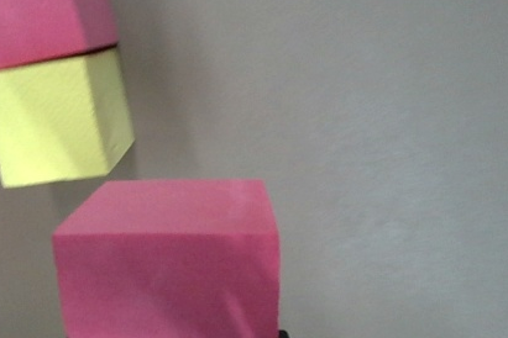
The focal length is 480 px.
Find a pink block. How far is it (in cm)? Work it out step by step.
Location: (166, 262)
Edge pixels: (62, 304), (277, 304)
Apparent span = 277 - 62 = 215 px
Physical span ≈ 5.9 cm
Depth = focal length × physical span / apparent span = 480 × 5.9 / 215 = 13.2 cm
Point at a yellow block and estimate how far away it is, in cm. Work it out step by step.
Location: (56, 120)
Edge pixels: (44, 64), (65, 179)
Apparent span = √((65 - 44)² + (179 - 64)²) = 117 px
Physical span ≈ 5.9 cm
Depth = focal length × physical span / apparent span = 480 × 5.9 / 117 = 24.2 cm
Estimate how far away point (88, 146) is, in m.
0.245
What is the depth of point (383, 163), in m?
0.298
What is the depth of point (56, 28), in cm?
22.9
